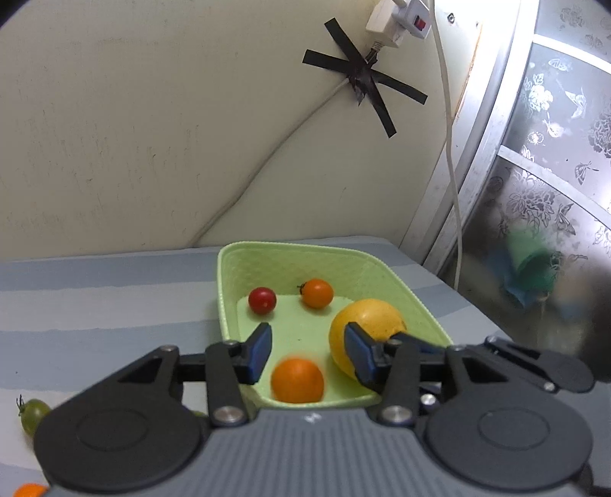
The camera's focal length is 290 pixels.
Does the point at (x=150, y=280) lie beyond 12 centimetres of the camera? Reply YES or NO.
YES.
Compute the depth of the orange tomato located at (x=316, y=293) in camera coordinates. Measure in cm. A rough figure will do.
Roughly 28 centimetres.
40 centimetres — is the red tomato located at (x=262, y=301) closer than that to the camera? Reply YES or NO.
YES.
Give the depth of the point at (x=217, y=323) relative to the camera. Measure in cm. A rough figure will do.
Roughly 24 centimetres.
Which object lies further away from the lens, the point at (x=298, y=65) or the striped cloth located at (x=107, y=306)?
The point at (x=298, y=65).
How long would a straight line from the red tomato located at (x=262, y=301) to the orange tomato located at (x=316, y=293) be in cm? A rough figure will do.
Roughly 6 centimetres.
